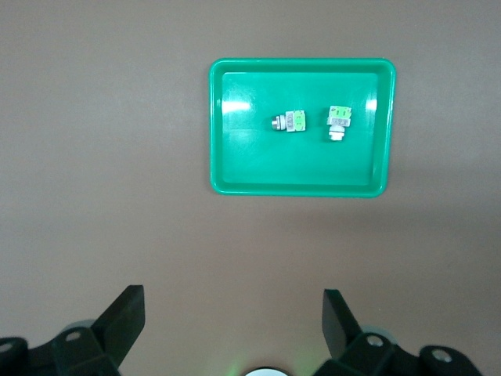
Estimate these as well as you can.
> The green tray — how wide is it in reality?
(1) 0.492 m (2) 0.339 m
2
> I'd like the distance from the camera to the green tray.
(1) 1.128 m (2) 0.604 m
2
